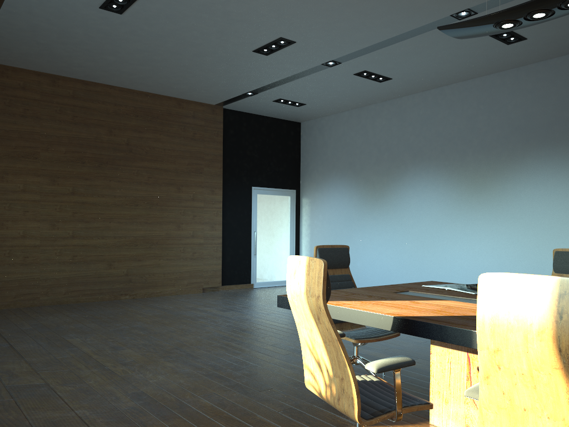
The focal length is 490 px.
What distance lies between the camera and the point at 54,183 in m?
7.95

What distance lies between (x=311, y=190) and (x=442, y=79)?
3.91 metres

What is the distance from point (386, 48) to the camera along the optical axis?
6.65m

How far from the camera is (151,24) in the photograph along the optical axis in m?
5.95

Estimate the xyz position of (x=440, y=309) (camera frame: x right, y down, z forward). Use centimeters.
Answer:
(90, 42, 285)

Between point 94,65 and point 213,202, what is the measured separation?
332 cm

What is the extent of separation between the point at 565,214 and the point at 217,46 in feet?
17.4

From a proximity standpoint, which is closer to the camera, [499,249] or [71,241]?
[499,249]

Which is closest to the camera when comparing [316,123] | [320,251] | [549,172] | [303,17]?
[320,251]

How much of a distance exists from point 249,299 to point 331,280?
4709 millimetres

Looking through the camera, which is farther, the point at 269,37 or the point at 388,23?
the point at 269,37

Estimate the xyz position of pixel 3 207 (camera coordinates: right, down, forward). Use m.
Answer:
(-4.28, -0.44, 7.50)

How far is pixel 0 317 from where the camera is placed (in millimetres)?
6791

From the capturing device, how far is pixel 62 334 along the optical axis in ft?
18.8

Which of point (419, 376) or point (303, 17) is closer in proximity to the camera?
point (419, 376)

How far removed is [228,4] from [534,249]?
17.6 feet

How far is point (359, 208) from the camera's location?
9854mm

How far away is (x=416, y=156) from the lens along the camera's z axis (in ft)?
28.8

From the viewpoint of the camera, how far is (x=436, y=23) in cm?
583

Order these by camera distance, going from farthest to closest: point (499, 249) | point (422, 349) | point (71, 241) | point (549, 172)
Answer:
point (71, 241) → point (499, 249) → point (549, 172) → point (422, 349)

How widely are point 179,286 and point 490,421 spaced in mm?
8118

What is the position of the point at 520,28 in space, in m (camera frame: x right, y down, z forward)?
(1.50, -1.32, 3.12)

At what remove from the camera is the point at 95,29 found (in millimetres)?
6120
